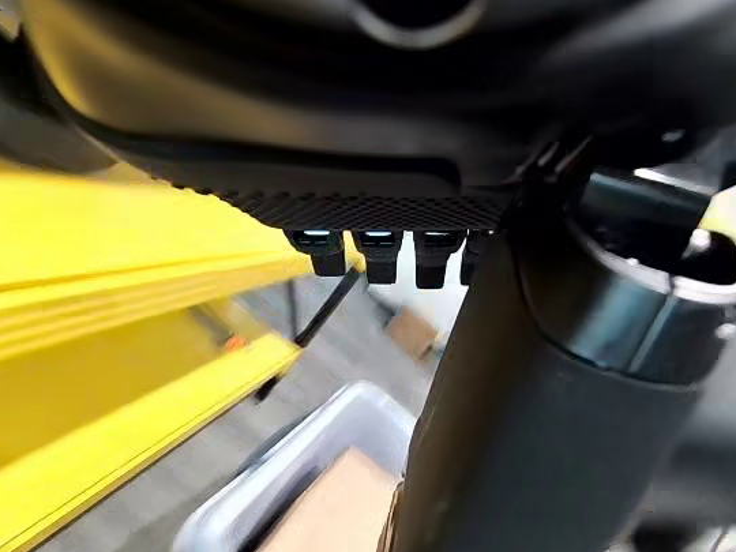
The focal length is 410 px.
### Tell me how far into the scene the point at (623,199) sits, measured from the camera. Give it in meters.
0.05

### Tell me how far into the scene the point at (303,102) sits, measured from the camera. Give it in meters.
0.06

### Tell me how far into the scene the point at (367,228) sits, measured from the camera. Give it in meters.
0.09

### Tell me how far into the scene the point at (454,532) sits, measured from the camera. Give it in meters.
0.07

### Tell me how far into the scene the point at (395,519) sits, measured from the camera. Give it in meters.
0.09

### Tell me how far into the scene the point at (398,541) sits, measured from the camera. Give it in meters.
0.09

